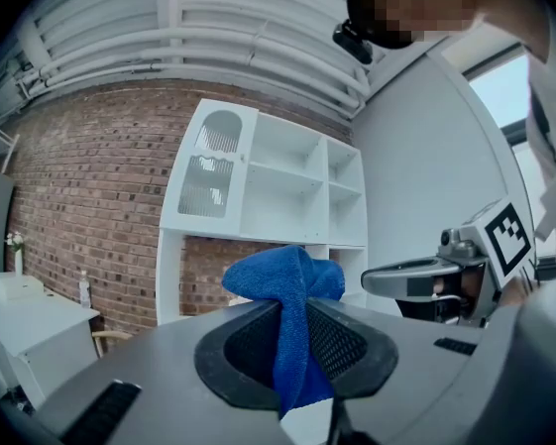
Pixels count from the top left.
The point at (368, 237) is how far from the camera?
113.3 centimetres.
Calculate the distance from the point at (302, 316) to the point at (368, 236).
127.6 centimetres.
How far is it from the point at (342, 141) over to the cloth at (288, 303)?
158.3 centimetres.
